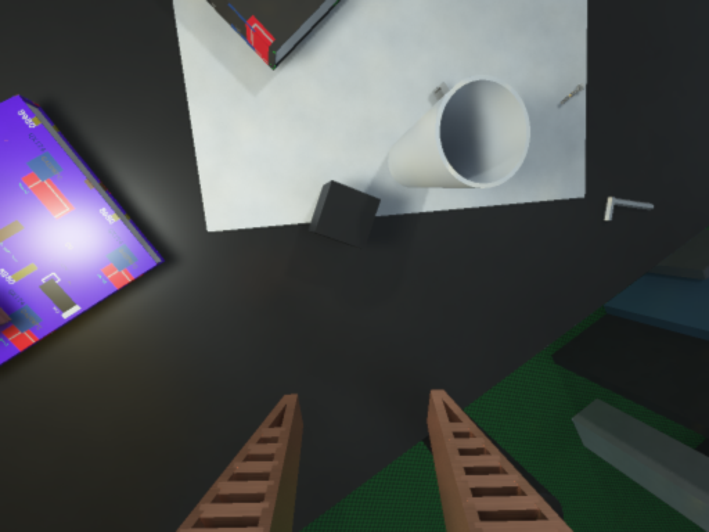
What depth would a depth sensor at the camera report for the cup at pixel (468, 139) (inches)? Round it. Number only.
11
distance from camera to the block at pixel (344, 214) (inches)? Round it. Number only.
11
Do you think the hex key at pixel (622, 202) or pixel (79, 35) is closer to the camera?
pixel (79, 35)
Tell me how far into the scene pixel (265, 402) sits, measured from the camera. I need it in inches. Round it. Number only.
13
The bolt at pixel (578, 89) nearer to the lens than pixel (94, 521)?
No.
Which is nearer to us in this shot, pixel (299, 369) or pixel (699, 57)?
pixel (299, 369)
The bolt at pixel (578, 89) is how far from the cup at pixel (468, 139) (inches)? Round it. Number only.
7
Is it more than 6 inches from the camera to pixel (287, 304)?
Yes.
